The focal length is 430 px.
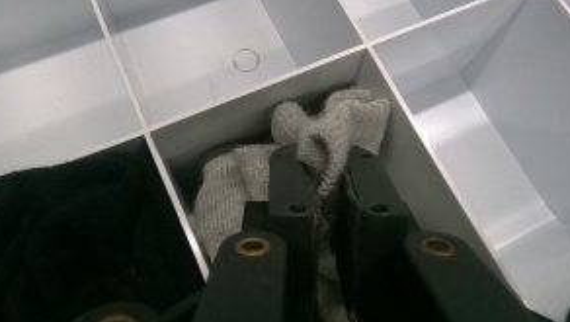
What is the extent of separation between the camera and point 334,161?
8.4 centimetres

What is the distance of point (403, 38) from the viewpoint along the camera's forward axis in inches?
4.69

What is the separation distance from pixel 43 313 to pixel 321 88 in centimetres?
8.5

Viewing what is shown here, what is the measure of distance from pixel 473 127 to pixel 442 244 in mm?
115

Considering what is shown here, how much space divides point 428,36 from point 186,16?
9.9 centimetres

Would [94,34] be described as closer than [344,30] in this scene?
No

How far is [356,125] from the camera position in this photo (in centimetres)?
9.3

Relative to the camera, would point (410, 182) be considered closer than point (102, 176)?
No

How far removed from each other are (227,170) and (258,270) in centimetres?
4.8

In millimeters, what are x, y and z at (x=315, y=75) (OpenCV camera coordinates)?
(8, -23, 113)

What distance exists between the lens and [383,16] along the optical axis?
183 millimetres

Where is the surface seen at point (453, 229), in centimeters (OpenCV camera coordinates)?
(4.3, 1.7, 10.7)

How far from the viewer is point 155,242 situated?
0.09 m

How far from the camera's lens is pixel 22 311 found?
0.241 feet

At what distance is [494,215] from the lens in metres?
0.16

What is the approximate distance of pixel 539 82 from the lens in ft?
0.47

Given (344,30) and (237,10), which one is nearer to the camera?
(344,30)

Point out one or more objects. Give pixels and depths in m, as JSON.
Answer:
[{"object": "grey sock", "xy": [323, 131], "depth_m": 0.082}]
